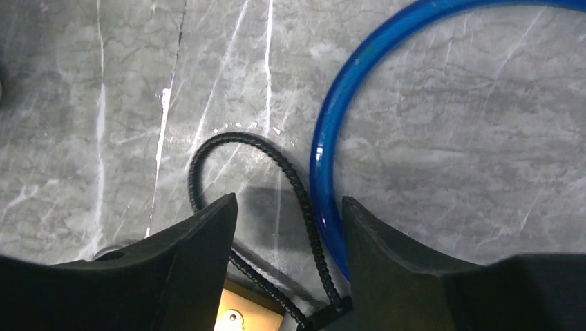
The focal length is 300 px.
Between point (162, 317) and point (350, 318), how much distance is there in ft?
0.340

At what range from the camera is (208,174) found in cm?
16.4

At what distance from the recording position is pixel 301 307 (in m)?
0.162

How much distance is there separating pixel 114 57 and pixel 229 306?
5.96 inches

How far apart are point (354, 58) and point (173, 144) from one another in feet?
0.349

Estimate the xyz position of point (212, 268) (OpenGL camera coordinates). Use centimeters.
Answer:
(-3.1, -3.8, -10.9)

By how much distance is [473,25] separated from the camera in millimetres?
136

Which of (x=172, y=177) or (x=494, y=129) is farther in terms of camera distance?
(x=172, y=177)

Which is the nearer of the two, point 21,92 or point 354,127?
point 354,127

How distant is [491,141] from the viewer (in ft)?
0.458

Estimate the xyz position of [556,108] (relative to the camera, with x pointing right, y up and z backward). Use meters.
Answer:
(0.117, 0.025, -0.134)

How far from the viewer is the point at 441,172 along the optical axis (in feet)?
0.475

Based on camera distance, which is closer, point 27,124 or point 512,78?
point 512,78

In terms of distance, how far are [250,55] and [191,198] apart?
0.271 ft

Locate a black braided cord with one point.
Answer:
(280, 158)

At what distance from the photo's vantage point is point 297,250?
16.0 centimetres

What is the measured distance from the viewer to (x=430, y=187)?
0.479ft

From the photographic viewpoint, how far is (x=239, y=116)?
0.520 ft
